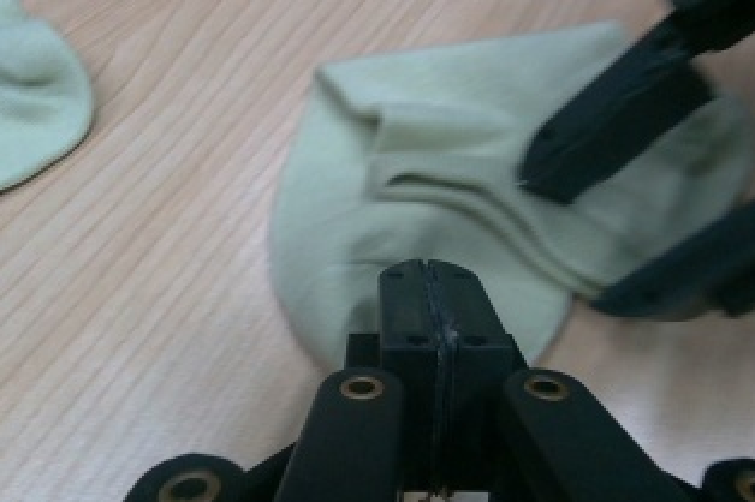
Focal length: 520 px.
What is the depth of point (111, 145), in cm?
14.4
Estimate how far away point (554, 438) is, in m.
0.06
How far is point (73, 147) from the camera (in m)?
0.14
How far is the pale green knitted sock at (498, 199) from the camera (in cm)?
13.4
